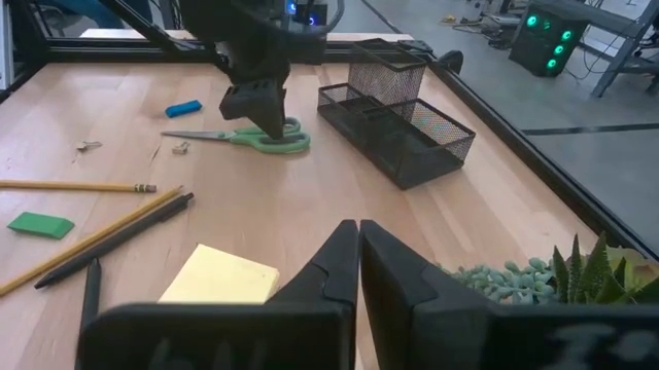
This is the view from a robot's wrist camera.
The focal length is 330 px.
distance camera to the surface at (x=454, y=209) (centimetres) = 37.4
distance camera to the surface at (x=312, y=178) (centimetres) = 39.7
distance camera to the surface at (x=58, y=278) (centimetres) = 27.0
